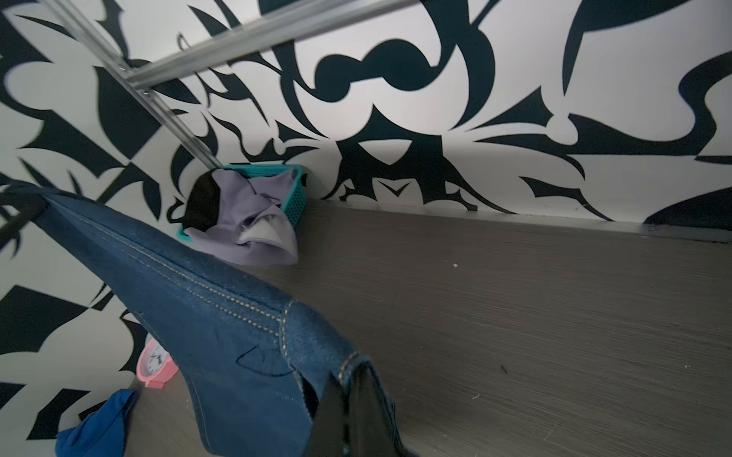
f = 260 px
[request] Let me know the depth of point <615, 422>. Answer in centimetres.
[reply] 33.3
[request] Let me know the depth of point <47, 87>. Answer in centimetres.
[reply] 53.0
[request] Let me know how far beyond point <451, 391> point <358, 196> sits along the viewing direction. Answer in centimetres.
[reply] 28.7
